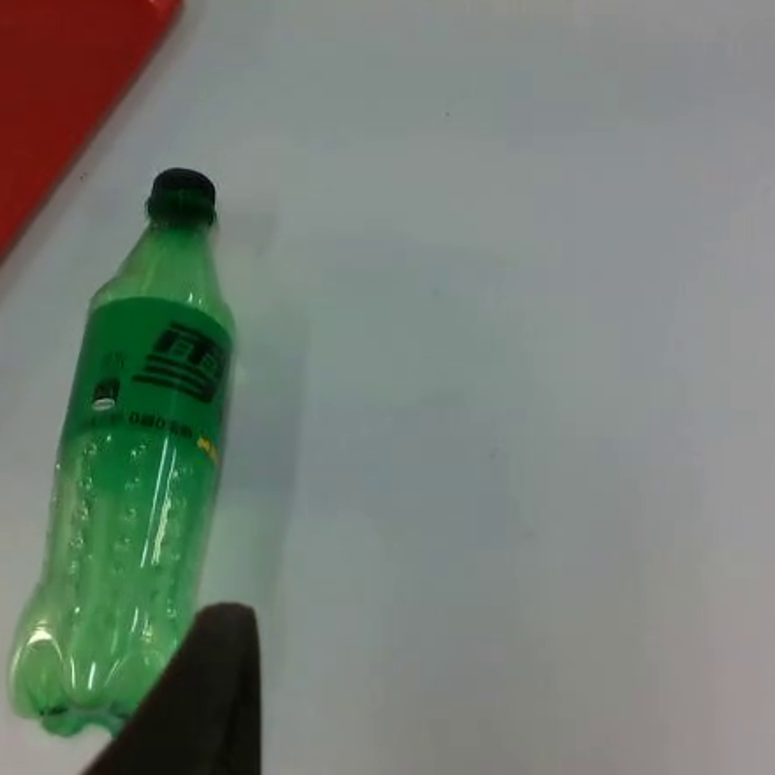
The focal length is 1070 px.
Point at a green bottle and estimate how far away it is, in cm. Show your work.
Position in the image: (106, 617)
Opposite edges: (60, 438), (216, 473)
Span in pixels = sqrt((216 - 60)^2 + (473 - 438)^2) = 160 px
Physical span: about 5.9 cm
Depth = focal length * physical span / span in pixels = 1070 * 5.9 / 160 = 39.5 cm
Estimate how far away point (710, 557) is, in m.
0.422
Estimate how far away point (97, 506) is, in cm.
37.9
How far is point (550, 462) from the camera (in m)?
0.445
